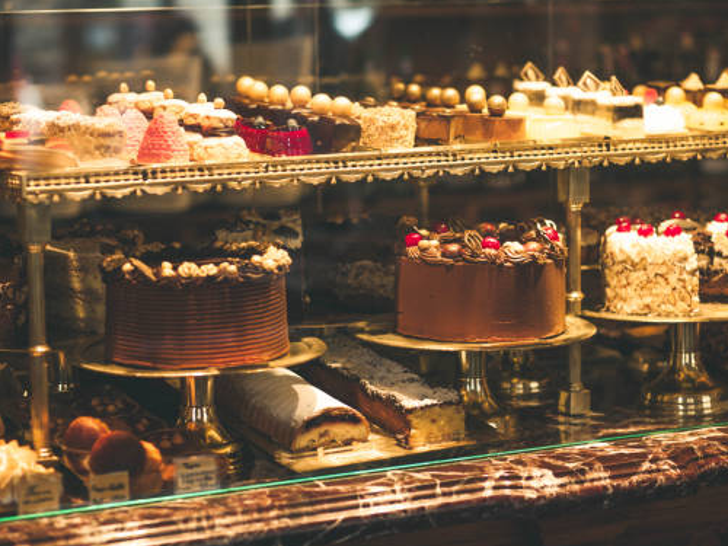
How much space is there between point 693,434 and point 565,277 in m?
0.59

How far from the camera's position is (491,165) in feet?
12.4

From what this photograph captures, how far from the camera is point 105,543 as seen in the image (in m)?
3.07

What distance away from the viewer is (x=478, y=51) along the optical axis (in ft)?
16.3

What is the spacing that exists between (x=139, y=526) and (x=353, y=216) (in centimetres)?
175

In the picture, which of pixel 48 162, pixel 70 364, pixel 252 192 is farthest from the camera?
pixel 252 192

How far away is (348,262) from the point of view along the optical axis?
4.43 m

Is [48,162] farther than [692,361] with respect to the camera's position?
No

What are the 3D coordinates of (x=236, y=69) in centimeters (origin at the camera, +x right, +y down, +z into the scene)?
(-41, -66, 442)

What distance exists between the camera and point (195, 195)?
4.41 m

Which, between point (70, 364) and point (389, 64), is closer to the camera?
point (70, 364)

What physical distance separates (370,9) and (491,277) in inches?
58.2

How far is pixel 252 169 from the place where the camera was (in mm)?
3435

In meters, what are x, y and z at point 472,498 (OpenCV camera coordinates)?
(0.27, 0.56, 3.40)

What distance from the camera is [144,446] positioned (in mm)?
3303

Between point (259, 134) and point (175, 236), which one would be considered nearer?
point (259, 134)

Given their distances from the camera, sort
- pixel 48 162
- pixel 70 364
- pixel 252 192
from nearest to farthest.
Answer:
pixel 48 162 < pixel 70 364 < pixel 252 192

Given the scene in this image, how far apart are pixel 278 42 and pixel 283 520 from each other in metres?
1.88

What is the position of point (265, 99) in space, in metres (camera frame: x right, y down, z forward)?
(-0.30, -0.52, 4.10)

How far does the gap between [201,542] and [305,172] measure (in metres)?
0.98

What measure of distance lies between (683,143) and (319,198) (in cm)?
130

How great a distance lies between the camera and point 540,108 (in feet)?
13.9

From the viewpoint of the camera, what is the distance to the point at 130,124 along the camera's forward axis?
3.53 m
